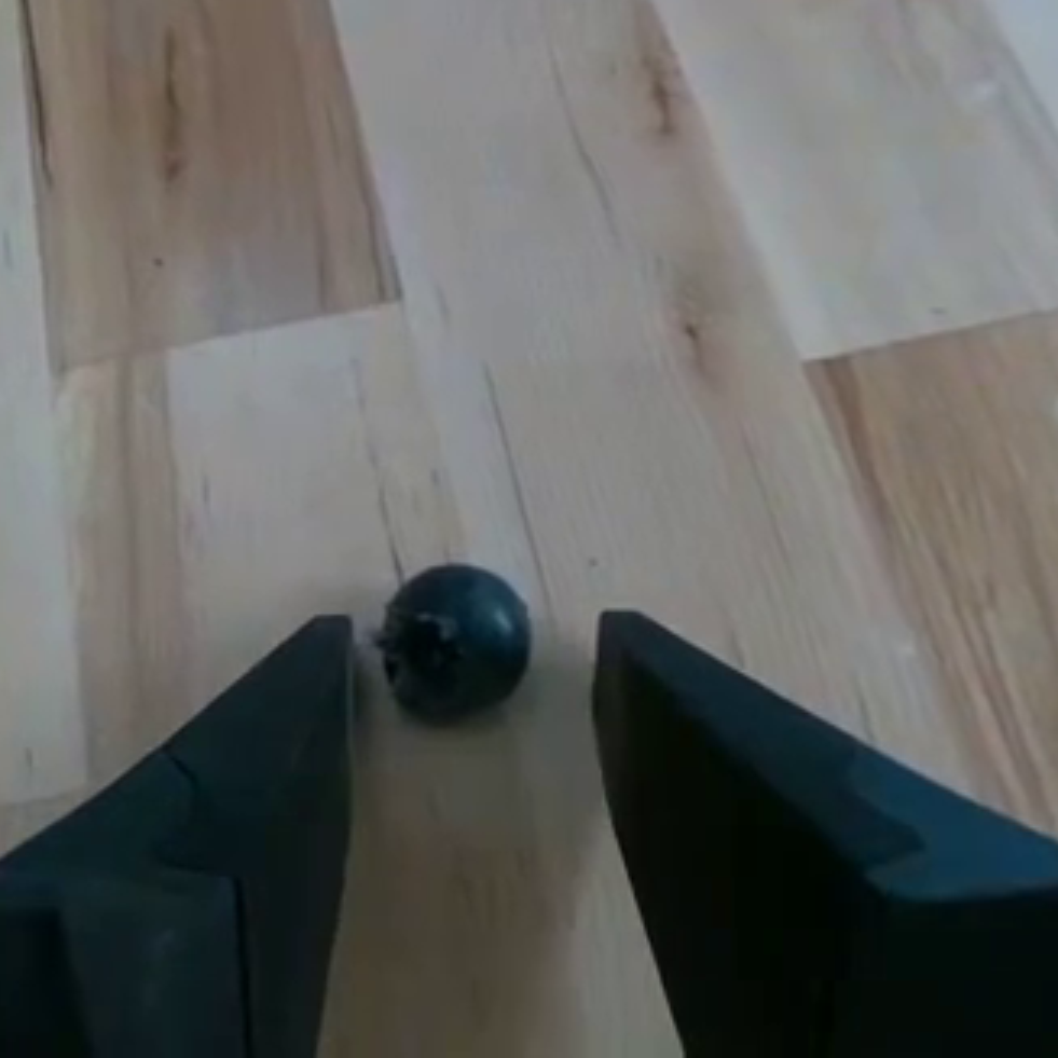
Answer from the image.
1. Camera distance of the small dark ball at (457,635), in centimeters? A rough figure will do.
The depth is 10 centimeters.
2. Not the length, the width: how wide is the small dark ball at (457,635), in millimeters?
I'd put it at 15 millimeters.
